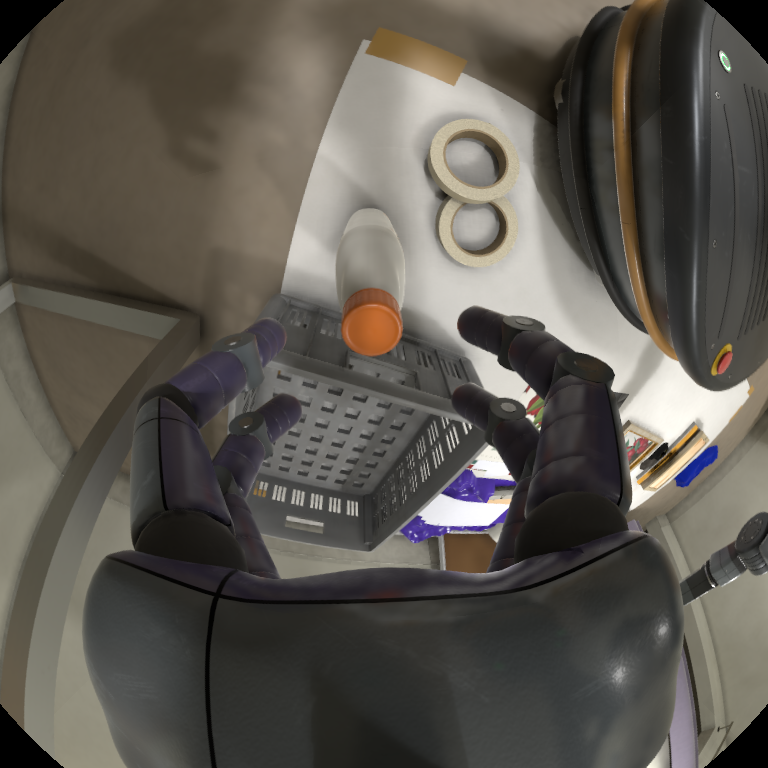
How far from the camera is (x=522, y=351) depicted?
10.5 centimetres

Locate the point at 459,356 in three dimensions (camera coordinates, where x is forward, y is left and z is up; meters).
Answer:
(0.480, -0.123, 0.045)

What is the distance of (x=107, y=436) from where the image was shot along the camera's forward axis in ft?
0.711

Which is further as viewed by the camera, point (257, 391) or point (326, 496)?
point (326, 496)

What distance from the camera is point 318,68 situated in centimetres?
21.7

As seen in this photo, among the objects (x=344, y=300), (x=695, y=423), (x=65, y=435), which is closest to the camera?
(x=344, y=300)

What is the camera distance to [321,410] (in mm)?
554

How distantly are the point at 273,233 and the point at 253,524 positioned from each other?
0.384 meters

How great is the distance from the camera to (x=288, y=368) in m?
0.297

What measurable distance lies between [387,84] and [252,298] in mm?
360

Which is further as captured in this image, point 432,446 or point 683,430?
point 683,430

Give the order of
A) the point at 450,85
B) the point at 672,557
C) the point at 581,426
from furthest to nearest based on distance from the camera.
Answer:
1. the point at 672,557
2. the point at 450,85
3. the point at 581,426

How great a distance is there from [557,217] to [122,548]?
1.295 metres

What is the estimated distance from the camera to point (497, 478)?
30.30 inches

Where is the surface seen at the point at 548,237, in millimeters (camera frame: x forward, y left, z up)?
(371, -248, 221)

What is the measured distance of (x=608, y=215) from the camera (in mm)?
233

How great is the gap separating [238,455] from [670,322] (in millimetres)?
383

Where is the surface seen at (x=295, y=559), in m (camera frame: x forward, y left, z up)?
(0.792, 0.272, -0.540)

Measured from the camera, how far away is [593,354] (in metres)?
0.513

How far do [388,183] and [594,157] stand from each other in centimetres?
25.4

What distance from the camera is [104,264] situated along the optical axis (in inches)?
13.22

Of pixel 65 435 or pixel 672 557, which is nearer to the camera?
pixel 65 435

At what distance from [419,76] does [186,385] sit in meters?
0.420
